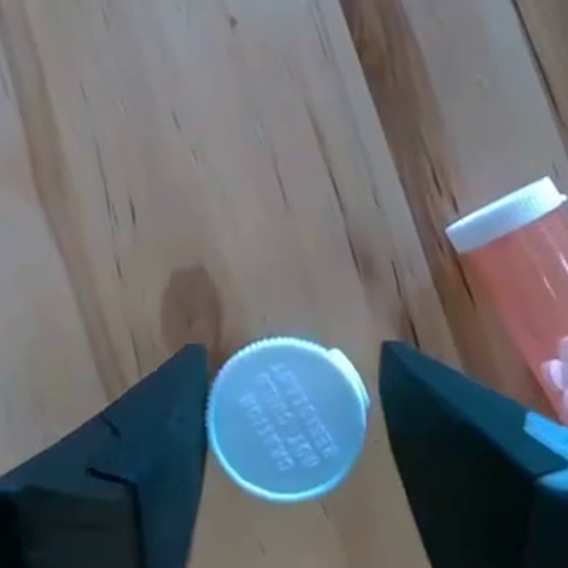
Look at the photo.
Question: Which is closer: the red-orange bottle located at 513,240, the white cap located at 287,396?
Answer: the white cap

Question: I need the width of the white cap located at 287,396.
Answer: 2.5 cm

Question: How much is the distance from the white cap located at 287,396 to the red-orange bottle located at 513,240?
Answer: 7.6 cm

